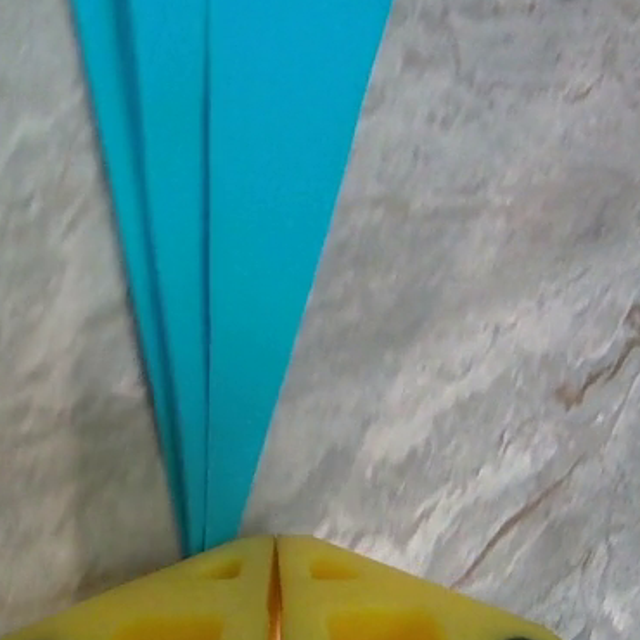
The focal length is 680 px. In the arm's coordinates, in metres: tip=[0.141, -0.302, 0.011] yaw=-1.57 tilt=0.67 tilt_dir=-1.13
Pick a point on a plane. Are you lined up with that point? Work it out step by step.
Plane: at (251, 160)
Where the gripper would land if lowered straight down: (263, 568)
Offset right in the image ≈ -0.002 m
Offset up in the image ≈ 0.055 m
Image right, in the arm's axes = (cos(yaw), sin(yaw)) = (cos(-1.57), sin(-1.57)) = (0.001, -1.000)
Image up, in the arm's axes = (-sin(yaw), cos(yaw)) = (1.000, 0.001)
Move = offset right × image right + offset up × image up = -0.002 × (0.001, -1.000) + 0.055 × (1.000, 0.001) = (0.055, 0.002) m
New position = tip + move = (0.141, -0.302) + (0.055, 0.002) = (0.196, -0.300) m
Length of the move = √(0.055² + 0.002²) = 0.055 m
Lined up (within 0.02 m)? 0.055 ≥ 0.02, so no
